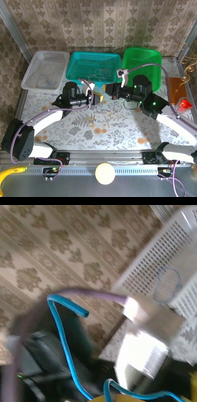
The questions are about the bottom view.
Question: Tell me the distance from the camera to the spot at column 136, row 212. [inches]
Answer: 30.3 inches.

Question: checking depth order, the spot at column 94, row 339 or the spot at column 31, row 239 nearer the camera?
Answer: The spot at column 31, row 239.

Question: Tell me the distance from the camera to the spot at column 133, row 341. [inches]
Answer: 6.6 inches.

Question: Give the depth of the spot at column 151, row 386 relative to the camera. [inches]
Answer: 7.5 inches.

